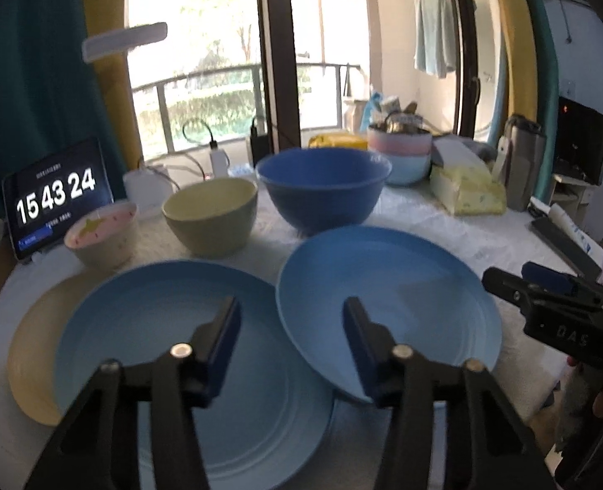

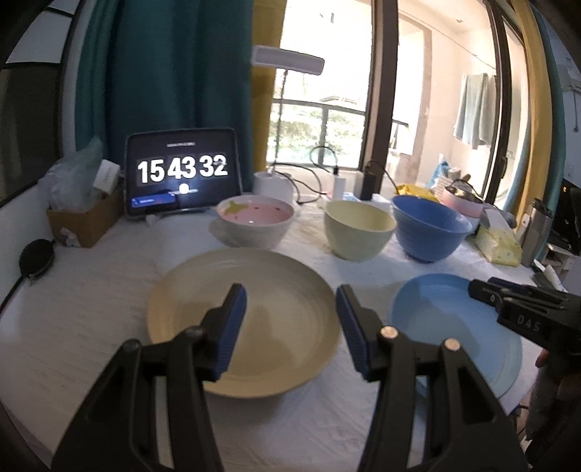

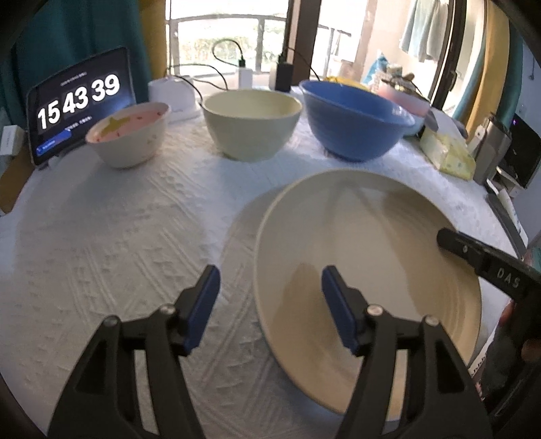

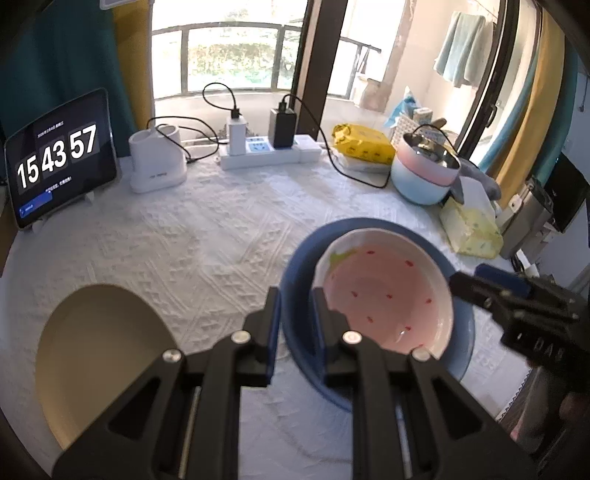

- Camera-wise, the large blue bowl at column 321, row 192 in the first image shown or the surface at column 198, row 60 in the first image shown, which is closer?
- The large blue bowl at column 321, row 192 in the first image shown
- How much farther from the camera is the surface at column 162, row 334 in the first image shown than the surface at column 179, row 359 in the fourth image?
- 106 mm
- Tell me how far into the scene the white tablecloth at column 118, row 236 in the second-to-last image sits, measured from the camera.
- 149 mm
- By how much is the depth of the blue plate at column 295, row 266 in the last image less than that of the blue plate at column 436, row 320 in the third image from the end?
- 59 mm
